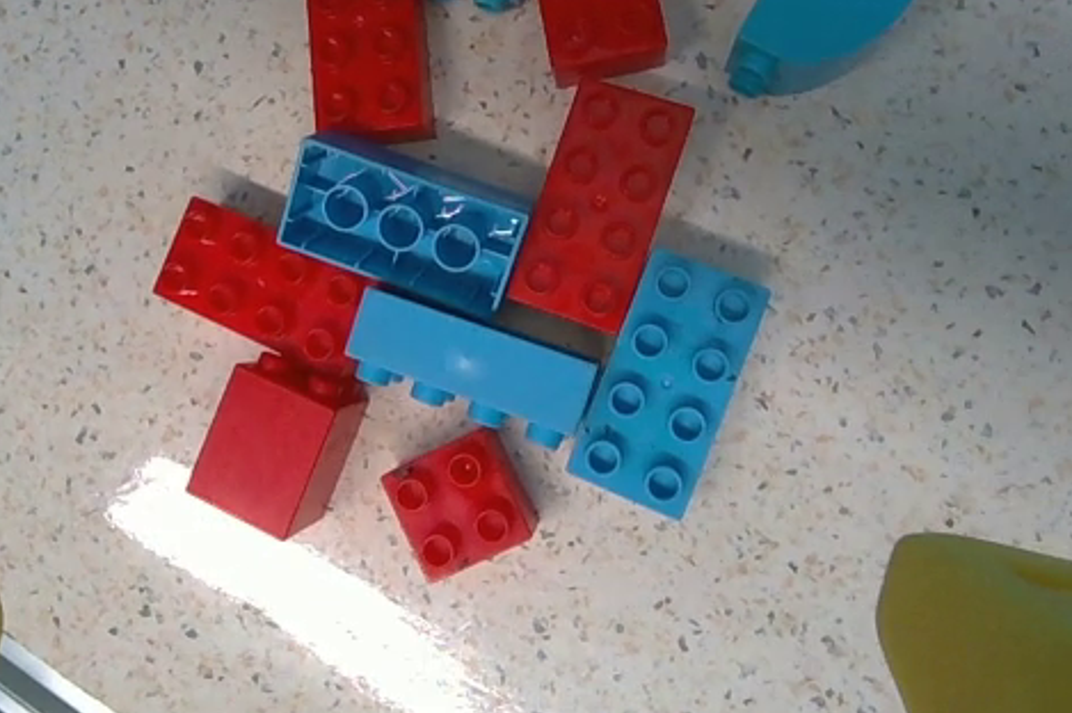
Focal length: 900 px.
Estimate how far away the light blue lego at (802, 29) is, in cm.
21.1
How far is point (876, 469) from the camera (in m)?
0.234
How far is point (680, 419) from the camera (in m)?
0.227
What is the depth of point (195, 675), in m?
0.270
